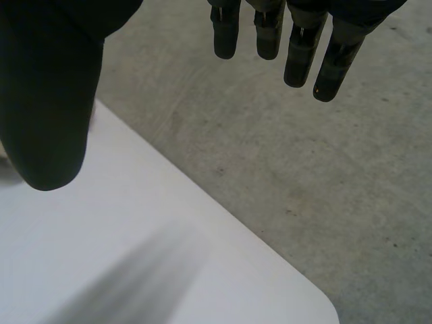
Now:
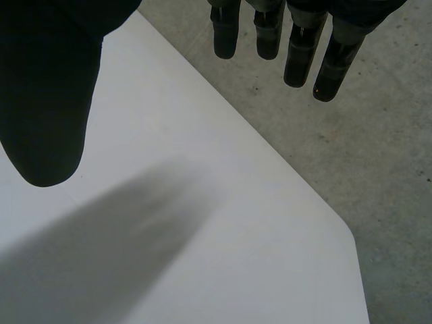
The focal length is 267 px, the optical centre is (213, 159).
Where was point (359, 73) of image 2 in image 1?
[312, 151]
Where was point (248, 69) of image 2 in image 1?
[211, 152]
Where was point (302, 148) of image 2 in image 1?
[272, 223]
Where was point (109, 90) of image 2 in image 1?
[67, 211]
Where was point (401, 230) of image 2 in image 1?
[381, 298]
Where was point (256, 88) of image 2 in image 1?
[221, 170]
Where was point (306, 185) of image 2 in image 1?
[281, 260]
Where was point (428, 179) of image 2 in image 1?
[394, 245]
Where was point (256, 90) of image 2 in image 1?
[221, 171]
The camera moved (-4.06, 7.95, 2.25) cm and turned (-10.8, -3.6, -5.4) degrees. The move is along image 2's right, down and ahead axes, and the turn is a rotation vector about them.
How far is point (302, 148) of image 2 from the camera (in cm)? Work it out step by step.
Match in image 1: (272, 223)
Lens distortion: small
With the camera's turn undone = (272, 223) rotated by (10.8, 3.6, 5.4) degrees = (284, 178)
Parallax in y = 178 - 148 = 30 px
Pixels from centre = 178 - 159 = 19 px
Depth = (focal length · move down - pixels from centre · move ahead) / parallax = (267 · 7.95 - 19 · 2.25) / 30 = (2122.65 - 42.75) / 30 = 2079.9 / 30 = 69.3 cm
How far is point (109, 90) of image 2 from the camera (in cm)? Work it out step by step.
Match in image 1: (67, 211)
Lens distortion: small
With the camera's turn undone = (67, 211) rotated by (10.8, 3.6, 5.4) degrees = (88, 147)
Parallax in y = 147 - 90 = 57 px
Pixels from centre = 147 - 159 = -12 px
Depth = (focal length · move down - pixels from centre · move ahead) / parallax = (267 · 7.95 - (-12) · 2.25) / 57 = (2122.65 - (-27)) / 57 = 2149.65 / 57 = 37.7 cm
